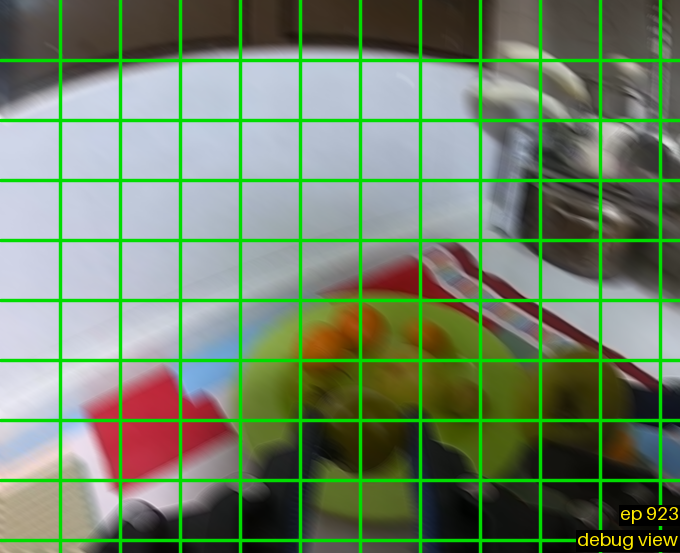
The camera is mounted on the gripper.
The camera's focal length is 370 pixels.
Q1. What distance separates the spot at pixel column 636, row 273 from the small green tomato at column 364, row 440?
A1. 586 mm

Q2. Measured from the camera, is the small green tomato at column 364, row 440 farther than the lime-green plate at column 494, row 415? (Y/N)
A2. N

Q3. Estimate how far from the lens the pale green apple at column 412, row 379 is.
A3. 231 mm

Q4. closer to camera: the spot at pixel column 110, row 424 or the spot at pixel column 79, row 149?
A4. the spot at pixel column 79, row 149

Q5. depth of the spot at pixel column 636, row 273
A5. 452 mm

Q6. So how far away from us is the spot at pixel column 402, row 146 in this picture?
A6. 375 mm

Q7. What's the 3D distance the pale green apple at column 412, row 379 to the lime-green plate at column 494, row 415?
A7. 71 mm

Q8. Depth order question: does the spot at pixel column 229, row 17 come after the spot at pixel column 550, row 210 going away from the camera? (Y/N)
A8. N

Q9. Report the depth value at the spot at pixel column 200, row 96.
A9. 233 mm

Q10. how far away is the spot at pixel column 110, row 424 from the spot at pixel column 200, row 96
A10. 254 mm

